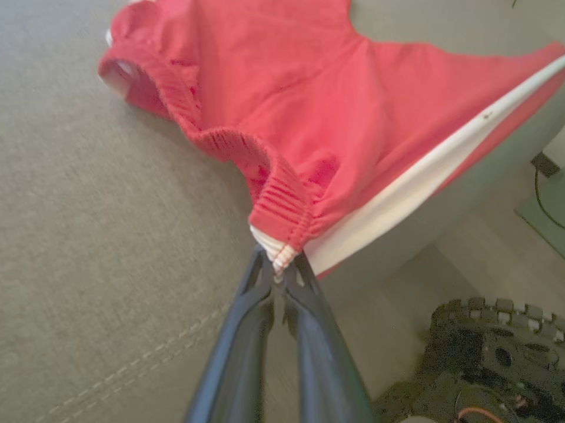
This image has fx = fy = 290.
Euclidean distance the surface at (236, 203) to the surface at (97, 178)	82 mm.
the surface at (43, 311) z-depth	134 mm.
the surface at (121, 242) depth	156 mm.
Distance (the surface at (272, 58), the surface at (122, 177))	147 mm.
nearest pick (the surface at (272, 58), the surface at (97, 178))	The surface at (97, 178).
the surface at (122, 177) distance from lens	168 mm.
